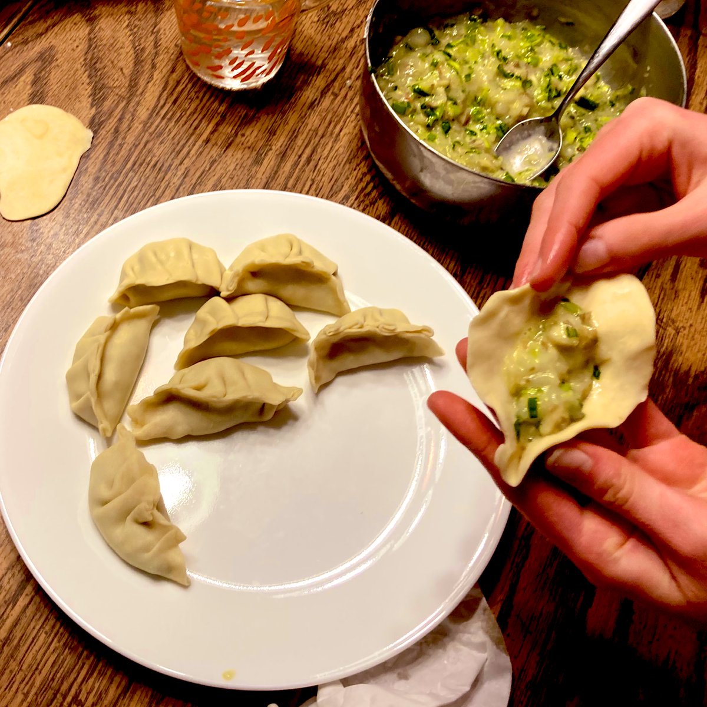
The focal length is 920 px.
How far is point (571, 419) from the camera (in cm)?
40.7
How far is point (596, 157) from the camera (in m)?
0.41
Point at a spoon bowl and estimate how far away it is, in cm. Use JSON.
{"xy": [531, 147], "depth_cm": 53.2}
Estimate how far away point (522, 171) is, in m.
0.53
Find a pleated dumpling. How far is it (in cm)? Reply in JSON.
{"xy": [210, 400], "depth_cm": 47.8}
